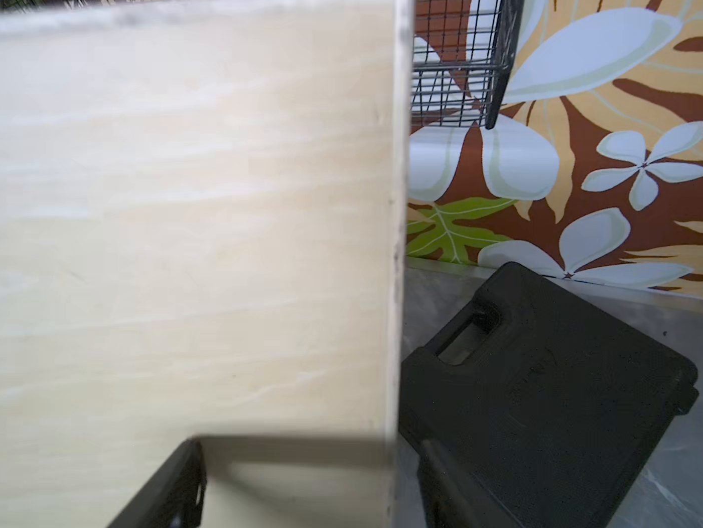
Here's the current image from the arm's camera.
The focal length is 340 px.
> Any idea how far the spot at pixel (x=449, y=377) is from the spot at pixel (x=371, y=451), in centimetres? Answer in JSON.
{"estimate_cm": 28.4}
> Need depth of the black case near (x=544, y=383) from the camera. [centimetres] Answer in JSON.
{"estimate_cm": 34.8}
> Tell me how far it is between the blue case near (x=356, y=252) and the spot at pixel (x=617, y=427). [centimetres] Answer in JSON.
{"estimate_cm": null}
